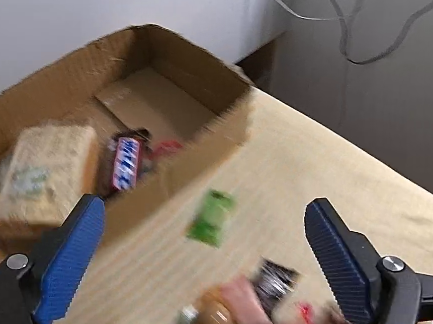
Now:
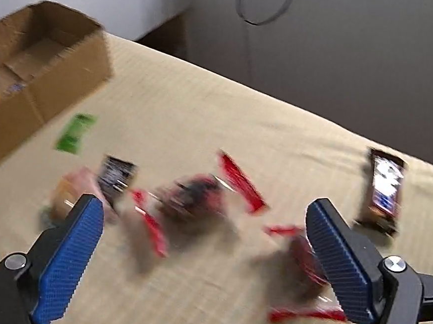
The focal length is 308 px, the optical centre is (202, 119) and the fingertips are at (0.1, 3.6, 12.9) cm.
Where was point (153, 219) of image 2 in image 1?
out of view
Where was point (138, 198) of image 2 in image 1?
[305, 313]
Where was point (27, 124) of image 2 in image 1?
[150, 202]
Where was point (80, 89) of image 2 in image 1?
[213, 157]
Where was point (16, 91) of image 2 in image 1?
[140, 163]
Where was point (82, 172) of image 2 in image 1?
[238, 282]
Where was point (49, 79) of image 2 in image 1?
[191, 156]
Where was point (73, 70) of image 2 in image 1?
[216, 141]
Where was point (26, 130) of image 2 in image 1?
[147, 208]
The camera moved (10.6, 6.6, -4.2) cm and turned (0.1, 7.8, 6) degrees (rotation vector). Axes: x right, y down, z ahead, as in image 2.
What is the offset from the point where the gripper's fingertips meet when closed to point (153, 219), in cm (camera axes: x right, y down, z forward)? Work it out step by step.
In image 1: out of view, so can't triangulate
Depth ~ 20.5 cm
Right of the camera ~ -3.4 cm
Down from the camera ~ 7.0 cm
Offset = (right, down, depth) - fingertips = (-3.4, 7.0, 20.5) - (0.1, 3.6, 12.9) = (-3.5, 3.4, 7.6) cm
Between the fingers? no
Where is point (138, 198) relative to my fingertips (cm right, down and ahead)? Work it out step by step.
In image 1: (305, 313)
Lens distortion: too large to triangulate
Depth ~ 21.6 cm
Right of the camera ~ -4.7 cm
Down from the camera ~ 5.8 cm
Offset = (right, down, depth) - fingertips = (-4.7, 5.8, 21.6) - (0.1, 3.6, 12.9) = (-4.8, 2.2, 8.7) cm
Between the fingers? no
